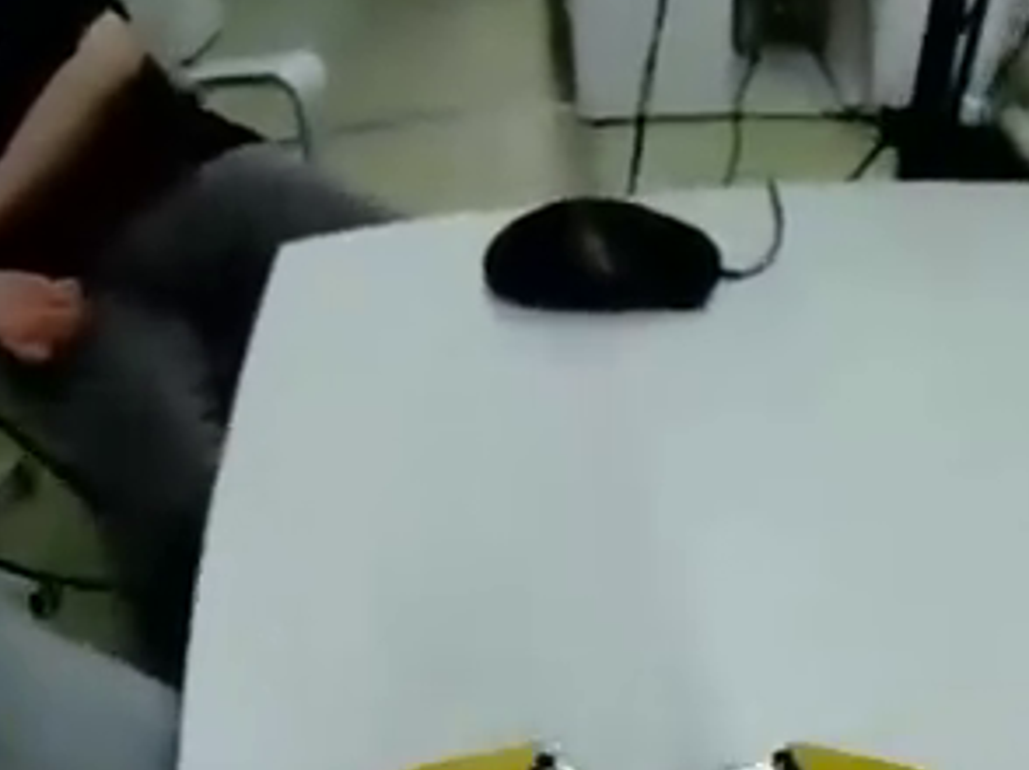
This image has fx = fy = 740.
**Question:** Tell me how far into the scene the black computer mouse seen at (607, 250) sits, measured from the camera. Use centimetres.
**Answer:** Close to 34.7 centimetres.

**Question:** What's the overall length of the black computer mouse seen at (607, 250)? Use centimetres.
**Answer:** close to 11.3 centimetres

